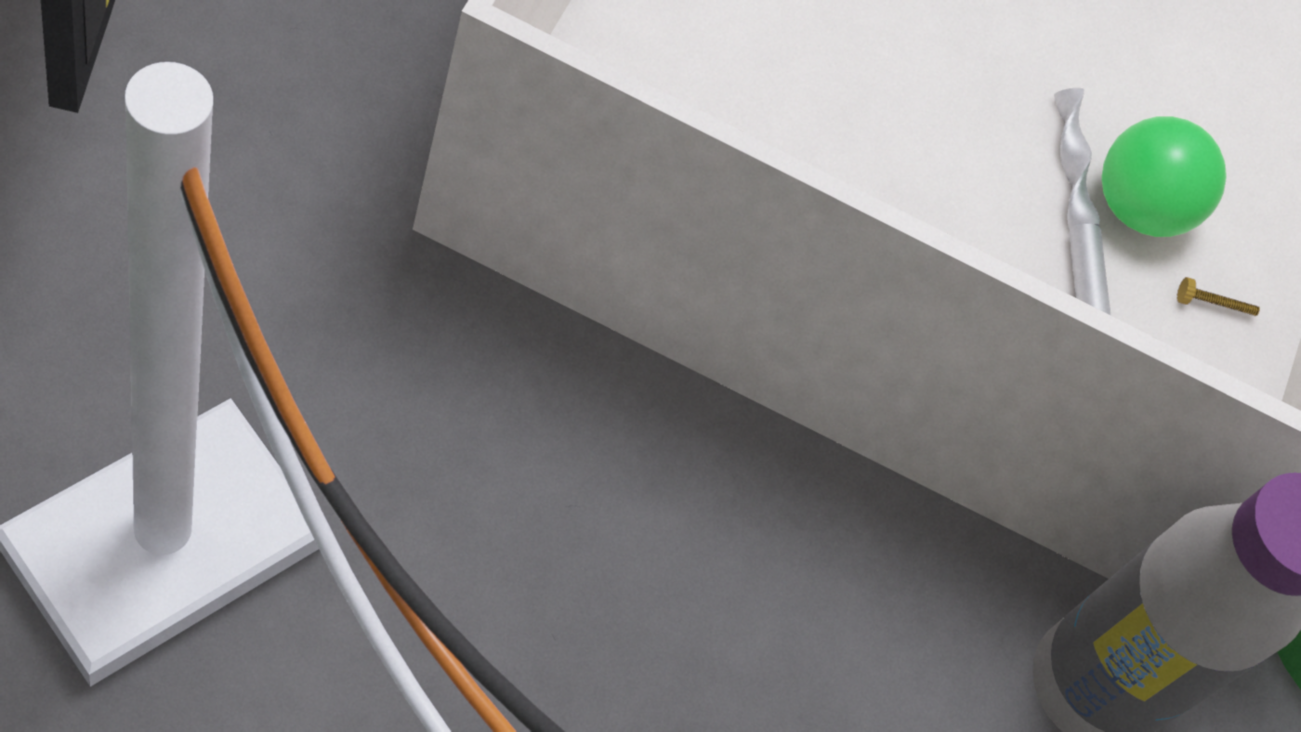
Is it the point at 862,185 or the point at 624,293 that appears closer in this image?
the point at 624,293

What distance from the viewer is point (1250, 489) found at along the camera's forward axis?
0.584 m

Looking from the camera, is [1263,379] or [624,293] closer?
[624,293]

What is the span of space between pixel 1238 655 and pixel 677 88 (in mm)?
281

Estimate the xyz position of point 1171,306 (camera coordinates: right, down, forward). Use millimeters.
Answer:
(185, -21, 708)

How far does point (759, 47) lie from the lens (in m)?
0.720

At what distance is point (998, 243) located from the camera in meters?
0.704

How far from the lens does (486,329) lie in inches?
25.48

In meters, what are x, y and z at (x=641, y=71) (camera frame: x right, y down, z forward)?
(-0.003, -0.104, 0.704)

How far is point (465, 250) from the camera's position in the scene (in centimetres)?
65.5

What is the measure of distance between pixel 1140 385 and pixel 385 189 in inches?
10.05

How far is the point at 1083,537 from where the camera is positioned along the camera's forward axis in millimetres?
642

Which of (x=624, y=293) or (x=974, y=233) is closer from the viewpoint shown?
(x=624, y=293)

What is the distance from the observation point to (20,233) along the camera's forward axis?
626 mm

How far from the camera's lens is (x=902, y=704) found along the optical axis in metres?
0.620

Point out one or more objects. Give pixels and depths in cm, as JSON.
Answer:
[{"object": "ball", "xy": [1163, 176], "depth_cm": 68.6}]

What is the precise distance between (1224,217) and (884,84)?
0.135 meters

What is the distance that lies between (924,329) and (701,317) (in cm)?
7.8
